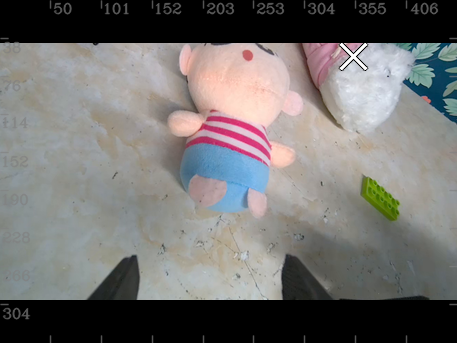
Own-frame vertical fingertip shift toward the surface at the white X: up
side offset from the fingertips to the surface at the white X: right: 19.1 cm
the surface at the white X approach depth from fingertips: 26.6 cm
